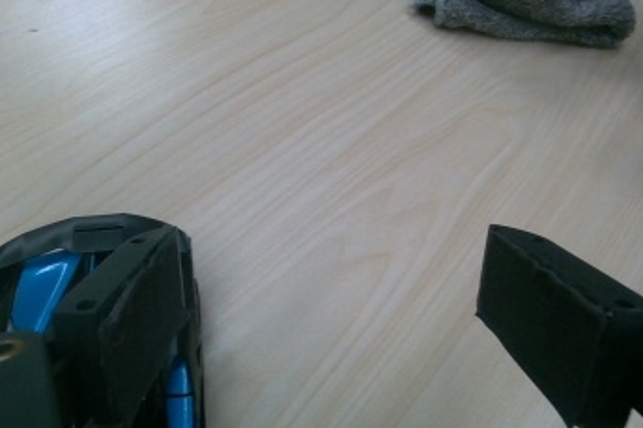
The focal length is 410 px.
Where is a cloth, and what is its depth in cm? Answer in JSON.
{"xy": [584, 23], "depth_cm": 26.8}
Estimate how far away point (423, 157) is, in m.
0.223
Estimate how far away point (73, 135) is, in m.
0.202
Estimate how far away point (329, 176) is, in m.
0.209
